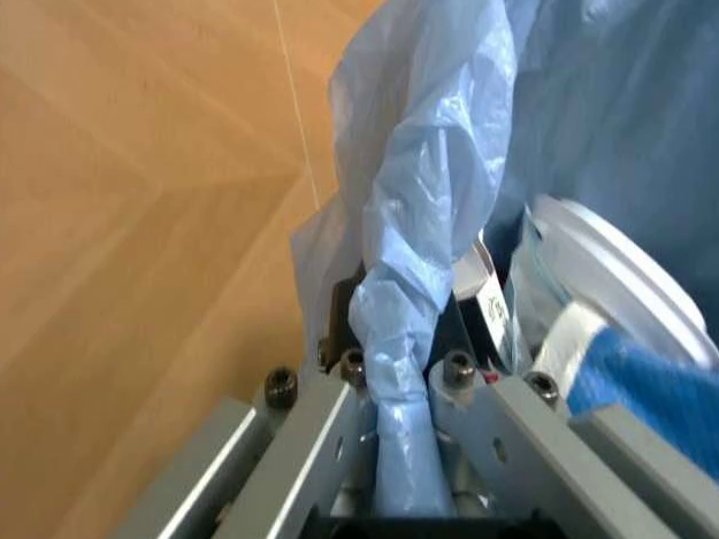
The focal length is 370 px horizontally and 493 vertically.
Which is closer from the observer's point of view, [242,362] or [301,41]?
[242,362]

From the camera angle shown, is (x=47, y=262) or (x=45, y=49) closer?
(x=47, y=262)

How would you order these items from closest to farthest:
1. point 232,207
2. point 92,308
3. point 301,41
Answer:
point 92,308
point 232,207
point 301,41

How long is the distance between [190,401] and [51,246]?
22.9cm

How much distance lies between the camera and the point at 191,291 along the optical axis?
1.492 feet

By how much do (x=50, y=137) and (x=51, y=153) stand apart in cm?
2.2

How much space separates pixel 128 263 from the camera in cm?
45.3

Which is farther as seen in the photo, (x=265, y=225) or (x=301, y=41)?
(x=301, y=41)

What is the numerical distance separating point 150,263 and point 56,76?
0.930 ft

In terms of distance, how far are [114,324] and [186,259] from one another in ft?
0.318

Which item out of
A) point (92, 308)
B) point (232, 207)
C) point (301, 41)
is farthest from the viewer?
point (301, 41)

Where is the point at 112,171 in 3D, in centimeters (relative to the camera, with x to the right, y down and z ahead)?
(-33.3, -9.8, 49.4)

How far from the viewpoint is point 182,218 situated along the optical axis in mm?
488

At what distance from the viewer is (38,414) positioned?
377mm

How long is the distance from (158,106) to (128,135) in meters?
0.056

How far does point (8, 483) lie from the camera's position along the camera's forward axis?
353 mm

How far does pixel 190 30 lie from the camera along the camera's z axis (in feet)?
2.027

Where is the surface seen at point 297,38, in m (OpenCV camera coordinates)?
(-0.111, -0.307, 0.660)

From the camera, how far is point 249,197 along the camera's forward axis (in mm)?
519

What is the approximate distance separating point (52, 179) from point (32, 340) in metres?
0.167

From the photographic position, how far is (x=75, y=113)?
1.695ft

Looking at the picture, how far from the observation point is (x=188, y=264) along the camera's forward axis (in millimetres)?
467

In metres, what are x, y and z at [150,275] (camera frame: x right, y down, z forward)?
(-0.257, 0.005, 0.452)
